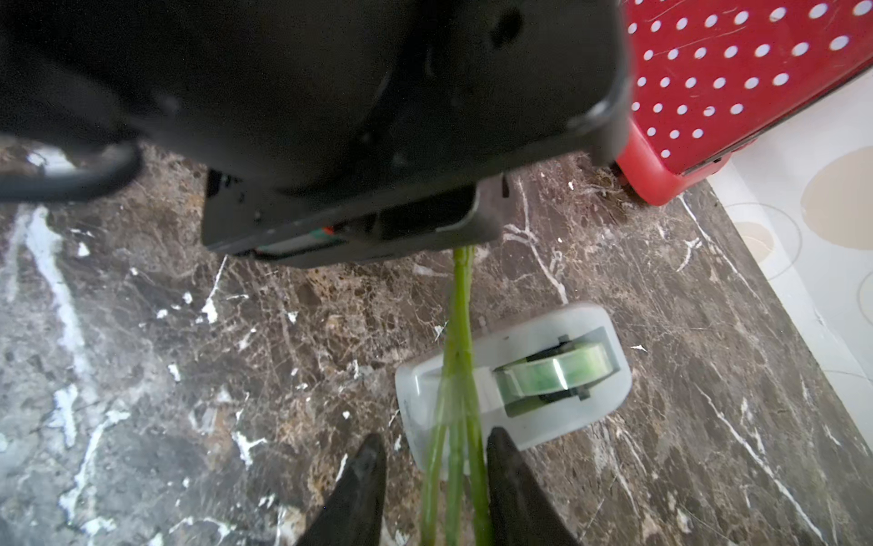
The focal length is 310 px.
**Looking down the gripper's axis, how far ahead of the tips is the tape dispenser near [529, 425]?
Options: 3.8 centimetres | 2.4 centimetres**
3.8 centimetres

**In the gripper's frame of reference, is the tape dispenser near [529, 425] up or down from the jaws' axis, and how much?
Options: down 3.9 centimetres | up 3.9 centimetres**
down 3.9 centimetres

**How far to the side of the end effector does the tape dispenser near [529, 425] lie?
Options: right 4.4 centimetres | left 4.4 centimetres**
right 4.4 centimetres

